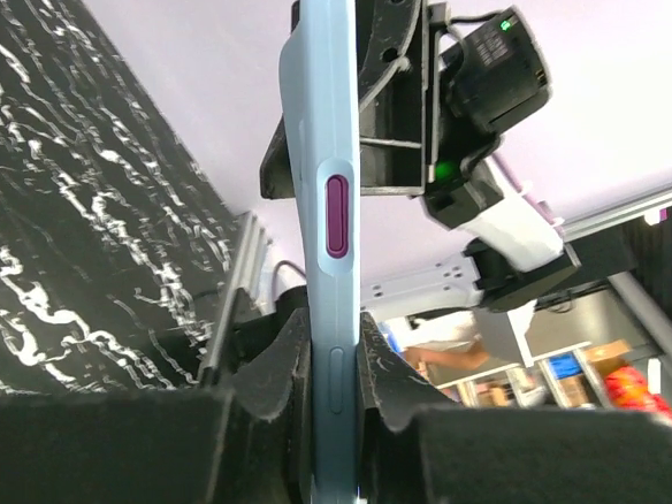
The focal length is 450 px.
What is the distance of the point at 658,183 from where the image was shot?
2.793ft

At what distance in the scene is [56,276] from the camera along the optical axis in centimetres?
39.2

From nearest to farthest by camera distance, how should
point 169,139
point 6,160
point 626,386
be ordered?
point 6,160
point 169,139
point 626,386

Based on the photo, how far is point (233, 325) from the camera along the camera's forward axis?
0.624 m

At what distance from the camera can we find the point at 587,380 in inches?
147.99

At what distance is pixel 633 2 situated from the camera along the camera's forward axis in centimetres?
66.0

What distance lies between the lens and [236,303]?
0.659 meters

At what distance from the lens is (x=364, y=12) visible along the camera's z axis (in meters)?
0.231

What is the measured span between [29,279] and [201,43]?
0.462m

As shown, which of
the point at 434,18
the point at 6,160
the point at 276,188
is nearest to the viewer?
the point at 276,188

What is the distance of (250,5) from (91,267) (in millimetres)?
448

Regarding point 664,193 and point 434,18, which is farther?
point 664,193

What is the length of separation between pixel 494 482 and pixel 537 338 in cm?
466.8

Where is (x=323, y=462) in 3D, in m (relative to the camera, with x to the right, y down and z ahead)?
(-0.003, 0.053, 0.112)

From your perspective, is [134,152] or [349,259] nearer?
[349,259]

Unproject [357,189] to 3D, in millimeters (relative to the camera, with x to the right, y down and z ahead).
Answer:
(5, -14, 104)

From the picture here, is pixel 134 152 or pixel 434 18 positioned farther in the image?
pixel 134 152

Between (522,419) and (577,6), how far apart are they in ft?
2.661

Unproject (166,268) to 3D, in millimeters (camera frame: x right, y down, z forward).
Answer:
(-205, 20, 545)

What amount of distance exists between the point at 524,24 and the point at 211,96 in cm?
56.4

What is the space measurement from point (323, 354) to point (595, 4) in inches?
30.71

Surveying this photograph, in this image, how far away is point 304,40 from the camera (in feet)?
0.320

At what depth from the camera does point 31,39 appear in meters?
0.475
